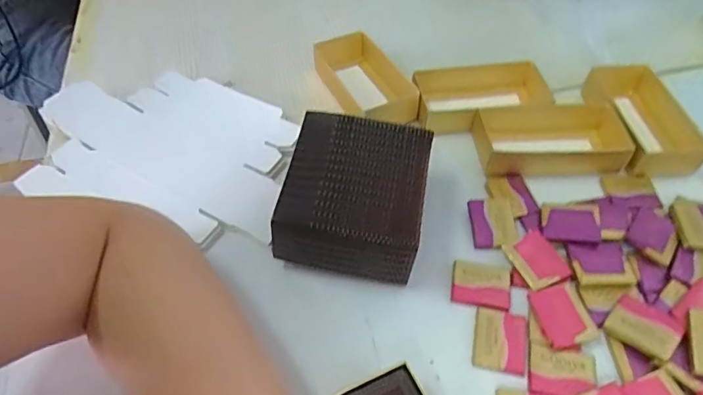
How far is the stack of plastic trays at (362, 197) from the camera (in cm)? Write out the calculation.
Opposite edges: (368, 118), (337, 272)
True span ≈ 11.3 cm
Span in pixels = √((368 - 337)² + (272 - 118)²) = 157 px
Focal length ≈ 490 px
Depth = focal length × true span / span in pixels = 490 × 11.3 / 157 = 35.3 cm
